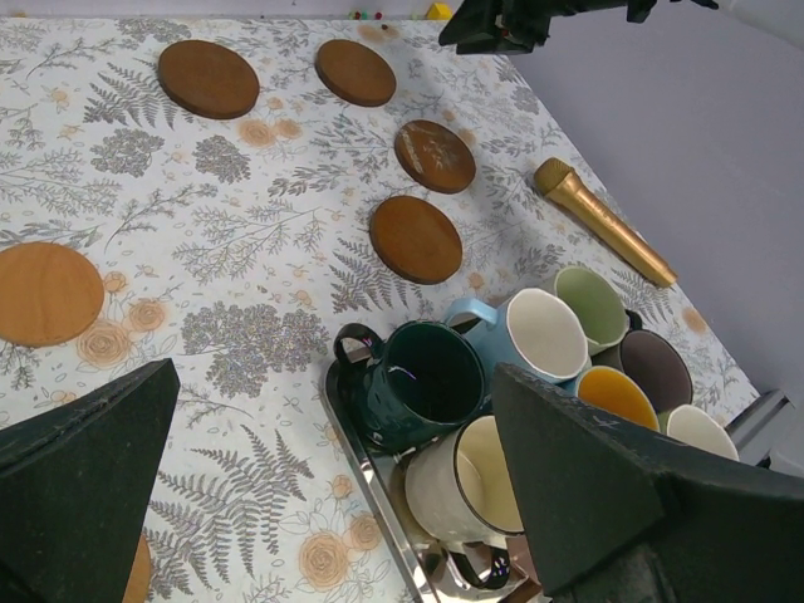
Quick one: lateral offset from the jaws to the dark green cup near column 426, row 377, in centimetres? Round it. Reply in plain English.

8 cm right.

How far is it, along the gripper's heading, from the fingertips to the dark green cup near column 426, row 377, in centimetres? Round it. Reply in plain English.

18 cm in the pointing direction.

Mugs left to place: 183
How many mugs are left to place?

183 mugs

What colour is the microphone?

The microphone is gold.

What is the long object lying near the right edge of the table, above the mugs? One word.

Microphone

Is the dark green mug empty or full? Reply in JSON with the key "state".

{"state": "empty"}

